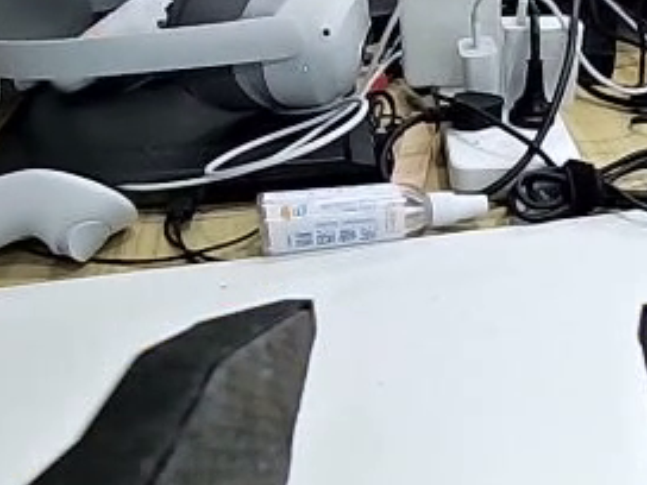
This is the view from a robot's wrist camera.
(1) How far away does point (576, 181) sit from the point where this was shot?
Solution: 43.9 centimetres.
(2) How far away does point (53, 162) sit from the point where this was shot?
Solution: 53.1 centimetres.
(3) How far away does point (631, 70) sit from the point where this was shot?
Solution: 65.9 centimetres.
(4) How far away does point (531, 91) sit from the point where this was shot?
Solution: 50.7 centimetres.
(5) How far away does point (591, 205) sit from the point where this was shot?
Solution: 43.9 centimetres.
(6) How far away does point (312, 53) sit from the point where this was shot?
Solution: 49.6 centimetres.
